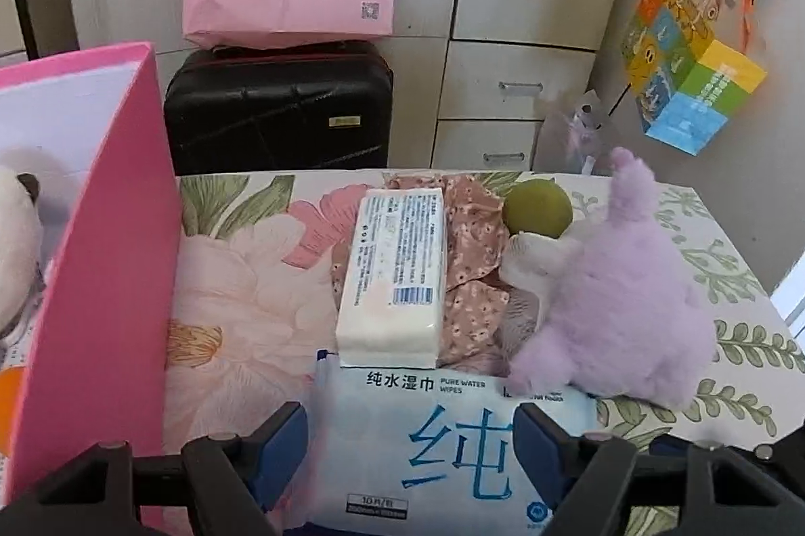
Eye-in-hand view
Within the frame, could more equal-width items be lined up side by side to the right of the purple plush located at (610, 310) than to its left? no
On which side should I place a label so it sits over the colourful bag located at (691, 74), right or left? right
